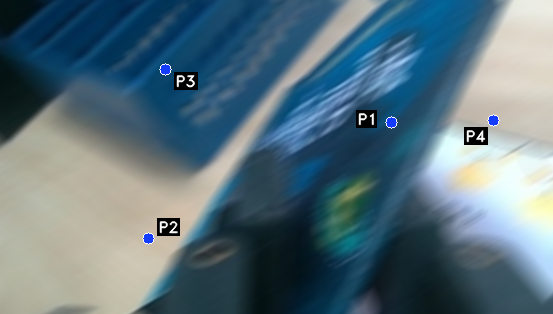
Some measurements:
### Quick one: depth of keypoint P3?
The depth is 29.2 cm.

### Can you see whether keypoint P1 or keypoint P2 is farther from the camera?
I think keypoint P2.

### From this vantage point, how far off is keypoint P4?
It's roughly 26.6 cm from the lens.

